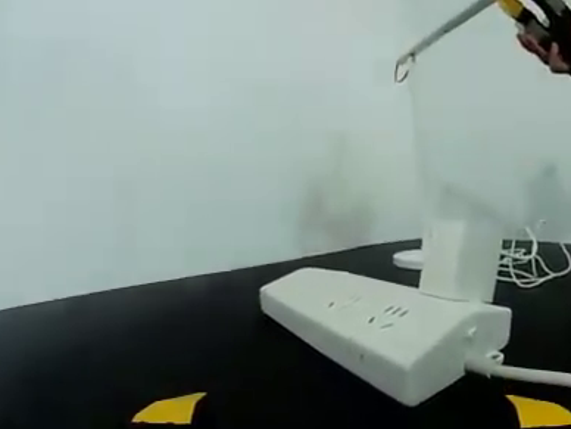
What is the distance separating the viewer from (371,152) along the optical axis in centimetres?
78.9

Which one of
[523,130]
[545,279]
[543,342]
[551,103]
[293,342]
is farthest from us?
[523,130]

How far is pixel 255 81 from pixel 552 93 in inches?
27.97

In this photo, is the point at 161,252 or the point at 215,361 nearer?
the point at 215,361

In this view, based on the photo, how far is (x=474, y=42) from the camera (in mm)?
694

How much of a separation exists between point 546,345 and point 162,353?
0.287 metres

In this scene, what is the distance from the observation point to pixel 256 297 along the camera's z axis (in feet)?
1.246

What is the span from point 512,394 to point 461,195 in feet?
2.675

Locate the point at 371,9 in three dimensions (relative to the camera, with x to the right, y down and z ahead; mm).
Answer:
(226, -663, 814)

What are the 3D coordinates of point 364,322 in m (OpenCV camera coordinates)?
(0.045, 0.063, 0.171)

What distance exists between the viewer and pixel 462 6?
0.704 m

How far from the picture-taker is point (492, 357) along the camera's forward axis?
0.140 meters

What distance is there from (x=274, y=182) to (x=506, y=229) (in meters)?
0.602

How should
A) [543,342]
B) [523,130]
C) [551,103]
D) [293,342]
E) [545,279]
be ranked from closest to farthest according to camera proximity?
[543,342]
[293,342]
[545,279]
[551,103]
[523,130]

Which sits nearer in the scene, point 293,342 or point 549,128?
point 293,342

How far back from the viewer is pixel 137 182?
550mm

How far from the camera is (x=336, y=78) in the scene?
2.457 feet

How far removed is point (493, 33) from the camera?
63.1cm

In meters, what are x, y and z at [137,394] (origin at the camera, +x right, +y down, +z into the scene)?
(-0.100, 0.105, 0.157)

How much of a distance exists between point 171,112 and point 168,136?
0.049 meters

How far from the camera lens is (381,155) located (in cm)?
80.5

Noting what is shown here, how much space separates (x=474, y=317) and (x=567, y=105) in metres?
0.723

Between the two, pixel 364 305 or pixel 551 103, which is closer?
pixel 364 305
